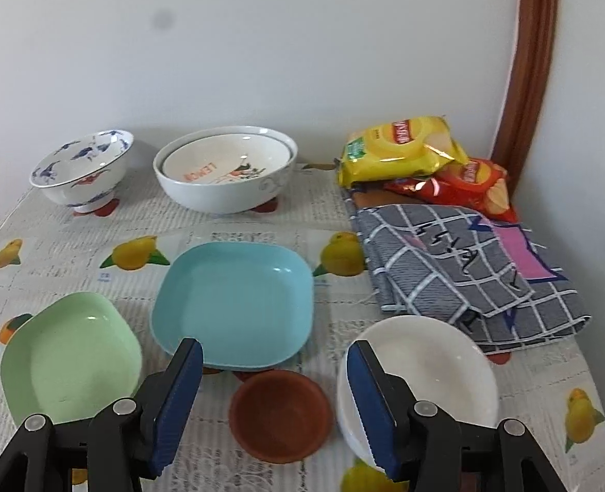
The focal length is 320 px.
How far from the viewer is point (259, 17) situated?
389 mm

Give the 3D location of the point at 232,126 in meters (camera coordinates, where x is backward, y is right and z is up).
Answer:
(-0.502, -0.114, 0.204)

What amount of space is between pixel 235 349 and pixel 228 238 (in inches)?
5.56

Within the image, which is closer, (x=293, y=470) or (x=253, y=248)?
(x=293, y=470)

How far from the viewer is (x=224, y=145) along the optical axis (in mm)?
480

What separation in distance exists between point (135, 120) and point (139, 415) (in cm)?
53.7

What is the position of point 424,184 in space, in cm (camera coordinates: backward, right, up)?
(-43.0, 17.6, 9.0)

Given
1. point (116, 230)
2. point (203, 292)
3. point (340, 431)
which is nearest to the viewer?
point (340, 431)

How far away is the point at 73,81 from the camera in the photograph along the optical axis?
0.39 metres

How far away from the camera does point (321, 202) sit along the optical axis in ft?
1.46

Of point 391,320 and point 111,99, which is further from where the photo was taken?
point 111,99

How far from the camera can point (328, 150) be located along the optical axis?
1.797 feet

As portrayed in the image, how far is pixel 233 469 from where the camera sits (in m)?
0.19

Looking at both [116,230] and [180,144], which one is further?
[180,144]

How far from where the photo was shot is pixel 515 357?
265mm

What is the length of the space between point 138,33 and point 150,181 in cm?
25.7

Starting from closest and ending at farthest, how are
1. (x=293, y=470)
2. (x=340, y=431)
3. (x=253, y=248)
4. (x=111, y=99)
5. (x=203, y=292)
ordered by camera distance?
(x=293, y=470) < (x=340, y=431) < (x=203, y=292) < (x=253, y=248) < (x=111, y=99)

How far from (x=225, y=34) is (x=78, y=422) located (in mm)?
509

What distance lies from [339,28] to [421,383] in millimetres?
486

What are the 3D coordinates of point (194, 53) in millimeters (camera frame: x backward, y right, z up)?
(-412, -161, 306)

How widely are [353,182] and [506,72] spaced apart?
0.40 metres

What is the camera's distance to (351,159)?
429mm

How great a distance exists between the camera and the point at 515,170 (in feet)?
1.75
